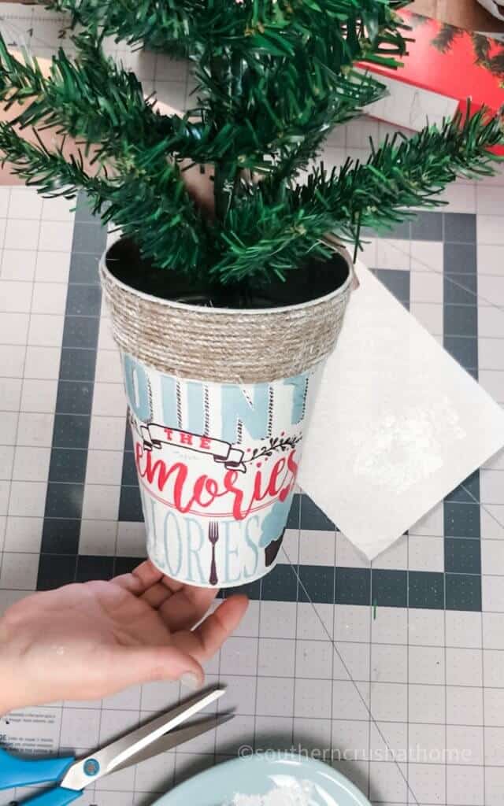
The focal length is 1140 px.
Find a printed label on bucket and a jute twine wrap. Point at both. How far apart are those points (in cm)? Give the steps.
Printed label on bucket: pixel (216, 470), depth ≈ 68.2 cm
Jute twine wrap: pixel (224, 334), depth ≈ 60.8 cm
Difference in the image plane ≈ 7.7 cm
Depth difference = 68.2 - 60.8 = 7.4 cm
Distance = √(difference in the image plane² + depth difference²) = √(7.7² + 7.4²) = 10.7 cm
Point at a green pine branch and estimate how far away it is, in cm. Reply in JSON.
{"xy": [355, 196], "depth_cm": 55.1}
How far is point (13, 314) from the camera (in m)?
0.90
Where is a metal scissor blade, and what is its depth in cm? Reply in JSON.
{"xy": [134, 743], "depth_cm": 80.9}
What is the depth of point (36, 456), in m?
0.88
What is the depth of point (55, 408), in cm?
88.8
